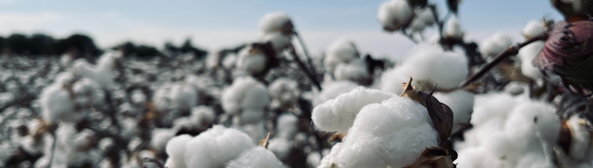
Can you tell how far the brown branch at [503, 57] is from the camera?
9.1 inches.
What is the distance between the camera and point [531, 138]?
9.4 inches.
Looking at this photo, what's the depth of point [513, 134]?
9.6 inches.
